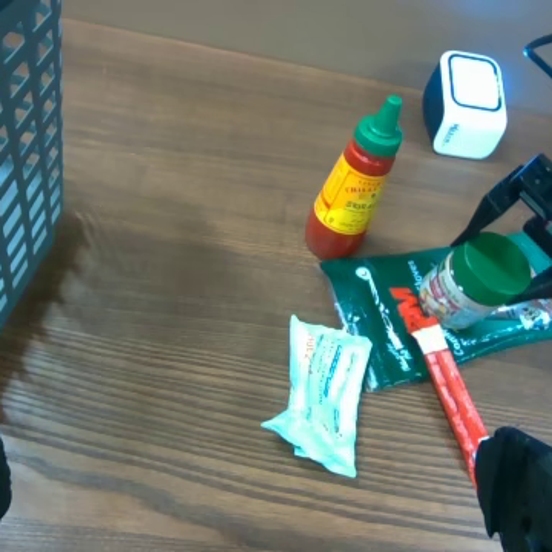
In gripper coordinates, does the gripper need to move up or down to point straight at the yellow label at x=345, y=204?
Down
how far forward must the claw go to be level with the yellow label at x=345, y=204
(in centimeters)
38 cm
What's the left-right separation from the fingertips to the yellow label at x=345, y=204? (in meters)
Right by 0.09 m
